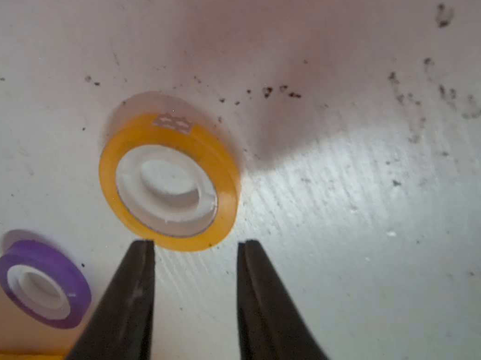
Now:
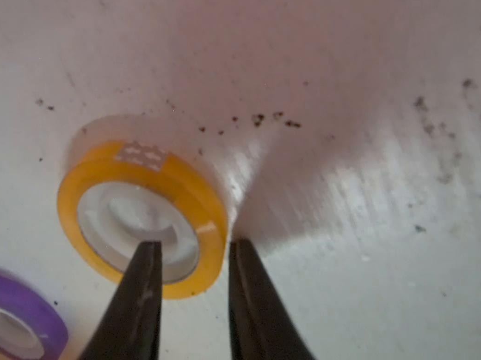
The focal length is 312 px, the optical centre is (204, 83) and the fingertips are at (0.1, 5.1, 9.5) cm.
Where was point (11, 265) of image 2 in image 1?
[46, 230]
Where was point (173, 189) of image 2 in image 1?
[198, 151]
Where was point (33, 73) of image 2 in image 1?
[85, 55]
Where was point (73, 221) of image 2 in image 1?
[111, 182]
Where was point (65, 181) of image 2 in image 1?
[107, 146]
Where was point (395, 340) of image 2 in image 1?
[379, 286]
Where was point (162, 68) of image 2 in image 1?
[192, 50]
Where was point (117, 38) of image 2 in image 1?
[157, 25]
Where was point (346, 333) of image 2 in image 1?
[338, 281]
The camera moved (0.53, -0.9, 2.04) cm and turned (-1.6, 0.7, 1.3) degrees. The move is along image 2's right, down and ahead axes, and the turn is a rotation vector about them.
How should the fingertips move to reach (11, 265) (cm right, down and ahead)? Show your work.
Match in image 1: (46, 230)
Lens distortion: small
With the camera's turn undone = (46, 230) rotated by (1.6, -0.7, -1.3) degrees = (47, 224)
Disparity in y = 224 - 265 = -41 px
Pixels from centre = 224 - 83 = 141 px
Depth = (focal length · move down - pixels from centre · move ahead) / disparity = (312 · (-0.9) - 141 · 2.04) / (-41) = (-280.8 - 287.64) / (-41) = -568.44 / (-41) = 13.9 cm
Right of the camera ≈ -8.6 cm
Down from the camera ≈ 7.6 cm
Offset = (right, down, depth) - fingertips = (-8.6, 7.6, 13.9) - (0.1, 5.1, 9.5) = (-8.7, 2.5, 4.4) cm
If I closed now, would that point be between the fingertips? no
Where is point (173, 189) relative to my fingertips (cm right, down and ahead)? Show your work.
Match in image 1: (198, 151)
Lens distortion: small
With the camera's turn undone = (198, 151) rotated by (1.6, -0.7, -1.3) degrees = (196, 142)
Disparity in y = 142 - 189 = -47 px
Pixels from centre = 142 - 83 = 59 px
Depth = (focal length · move down - pixels from centre · move ahead) / disparity = (312 · (-0.9) - 59 · 2.04) / (-47) = (-280.8 - 120.36) / (-47) = -401.16 / (-47) = 8.5 cm
Right of the camera ≈ -0.8 cm
Down from the camera ≈ 2.7 cm
Offset = (right, down, depth) - fingertips = (-0.8, 2.7, 8.5) - (0.1, 5.1, 9.5) = (-0.9, -2.4, -1.0) cm
If I closed now, would that point be between the fingertips? no
